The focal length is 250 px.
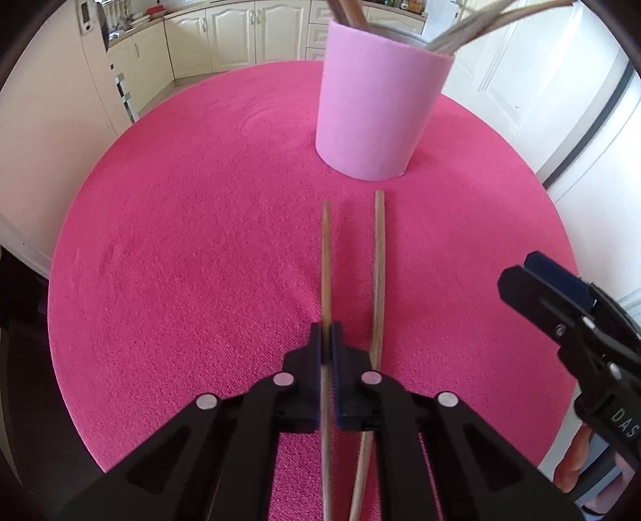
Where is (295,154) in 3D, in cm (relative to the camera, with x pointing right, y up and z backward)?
(-2.2, 9.4, -18.8)

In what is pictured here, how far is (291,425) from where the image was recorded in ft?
0.216

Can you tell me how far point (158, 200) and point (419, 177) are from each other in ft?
0.712

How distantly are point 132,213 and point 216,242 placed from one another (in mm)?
89

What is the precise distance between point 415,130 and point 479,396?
187mm

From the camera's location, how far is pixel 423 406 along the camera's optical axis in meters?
0.070

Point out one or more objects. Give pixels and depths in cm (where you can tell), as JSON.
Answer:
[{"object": "pale pink cylindrical holder", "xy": [376, 108], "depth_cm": 12.7}, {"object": "white fridge", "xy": [581, 120]}, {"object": "round pink table", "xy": [180, 240], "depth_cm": 14.8}]

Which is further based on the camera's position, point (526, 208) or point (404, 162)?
point (526, 208)

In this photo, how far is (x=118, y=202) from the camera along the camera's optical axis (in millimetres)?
155

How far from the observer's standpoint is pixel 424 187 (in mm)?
188

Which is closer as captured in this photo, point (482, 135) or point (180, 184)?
point (180, 184)

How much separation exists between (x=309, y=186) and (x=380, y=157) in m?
0.057

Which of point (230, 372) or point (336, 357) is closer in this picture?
point (336, 357)

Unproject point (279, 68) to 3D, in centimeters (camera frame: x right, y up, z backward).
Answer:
(-6.4, 29.6, -27.2)

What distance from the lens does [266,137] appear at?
0.196 meters

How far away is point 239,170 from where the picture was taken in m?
0.177

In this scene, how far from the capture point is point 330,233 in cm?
16.0

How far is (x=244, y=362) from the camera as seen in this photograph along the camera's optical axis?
12.4 centimetres
